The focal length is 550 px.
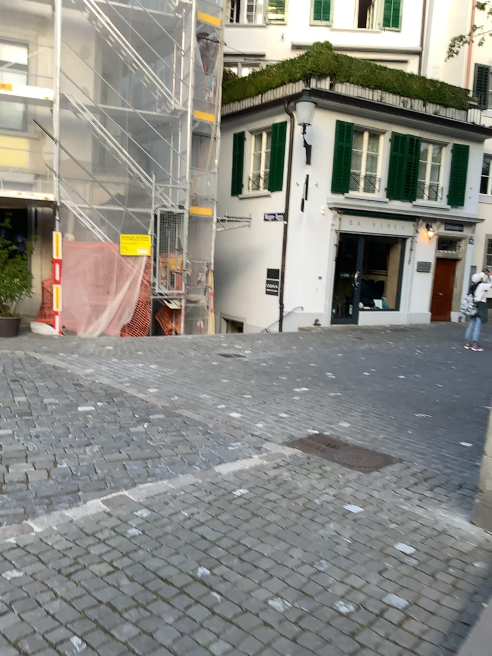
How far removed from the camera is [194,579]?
8.85 feet

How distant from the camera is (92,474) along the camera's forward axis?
3967 millimetres

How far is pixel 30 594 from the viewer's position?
8.15 feet

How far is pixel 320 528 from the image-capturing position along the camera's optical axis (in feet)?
10.9

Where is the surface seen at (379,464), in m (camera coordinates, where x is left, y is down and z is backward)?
(-1.08, 1.16, -4.43)

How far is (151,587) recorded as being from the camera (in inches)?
103

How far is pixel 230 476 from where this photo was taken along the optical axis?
4090mm

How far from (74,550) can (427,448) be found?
3.13 meters

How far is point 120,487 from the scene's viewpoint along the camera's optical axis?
149 inches

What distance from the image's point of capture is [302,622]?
2.37 meters

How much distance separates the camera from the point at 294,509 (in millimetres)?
3561

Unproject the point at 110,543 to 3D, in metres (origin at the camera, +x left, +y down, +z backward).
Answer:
(0.74, 1.22, -3.01)

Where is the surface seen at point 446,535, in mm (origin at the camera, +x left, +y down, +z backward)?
(-1201, 1284, -3277)

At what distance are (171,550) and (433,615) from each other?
1341mm
